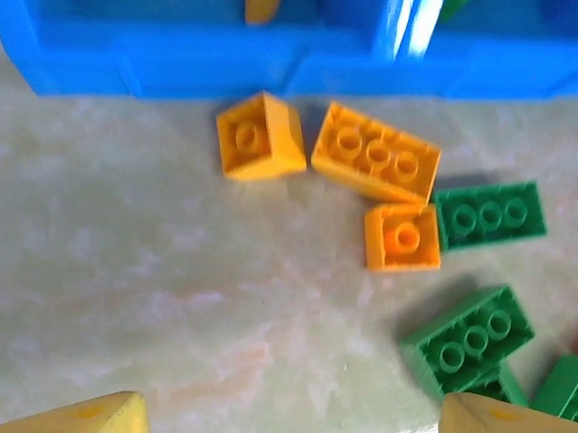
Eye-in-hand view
Splitting the image down the middle, would the left piece hold less or more of the orange-yellow brick at (401, 232) than the right piece?
(A) more
(B) less
=> B
If pixel rows were numbered from the bottom of the photo upward, which of the green lego at (486, 214) or the small green brick at (453, 355) would sit on a higher-numbered row?
(A) the green lego
(B) the small green brick
=> A
Treated as a south-up map, would the small green brick at (453, 355) lie to the north of the orange lego at (259, 130)?
(A) no
(B) yes
=> B
From the camera's angle, does the small green brick at (453, 355) head right if it's pushed away from the orange lego at (259, 130)?
(A) yes
(B) no
=> A
If the arm picks up objects in order from the right of the image to the left, which does it grab first, the green lego at (486, 214) or the orange lego at (259, 130)?
(A) the green lego
(B) the orange lego
=> A
A scanner reads this picture one horizontal line at a time, beginning with the bottom line. Which of the orange-yellow brick at (401, 232) or the orange lego at (259, 130) does it reach first?
(A) the orange lego
(B) the orange-yellow brick
=> B
